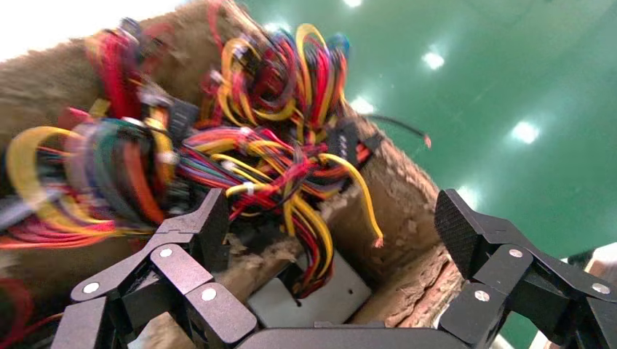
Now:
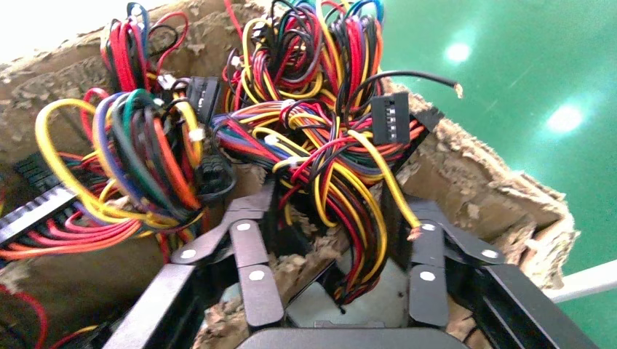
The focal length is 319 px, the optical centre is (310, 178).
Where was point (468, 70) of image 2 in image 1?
[439, 81]
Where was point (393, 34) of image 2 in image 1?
[373, 38]
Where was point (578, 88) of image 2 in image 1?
[535, 107]
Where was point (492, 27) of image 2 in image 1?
[465, 41]
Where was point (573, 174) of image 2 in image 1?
[523, 186]
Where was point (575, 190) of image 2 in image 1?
[523, 201]
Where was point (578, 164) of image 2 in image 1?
[528, 177]
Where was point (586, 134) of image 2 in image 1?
[537, 150]
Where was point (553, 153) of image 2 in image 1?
[507, 165]
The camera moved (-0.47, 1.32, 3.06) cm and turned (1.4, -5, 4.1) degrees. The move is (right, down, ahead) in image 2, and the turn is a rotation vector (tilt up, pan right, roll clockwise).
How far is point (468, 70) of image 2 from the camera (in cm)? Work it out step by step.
Match in image 1: (439, 81)
Lens distortion: small
Without the rotation = (439, 81) rotated by (-1.4, 5, -4.1) degrees = (464, 76)
Parallax in y = 76 - 70 = 6 px, too small to triangulate
Depth ~ 153.3 cm
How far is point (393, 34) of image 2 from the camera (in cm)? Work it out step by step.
Match in image 1: (373, 38)
Lens distortion: small
Without the rotation = (373, 38) rotated by (-1.4, 5, -4.1) degrees = (392, 39)
Parallax in y = 39 - 34 = 5 px, too small to triangulate
Depth ~ 167.1 cm
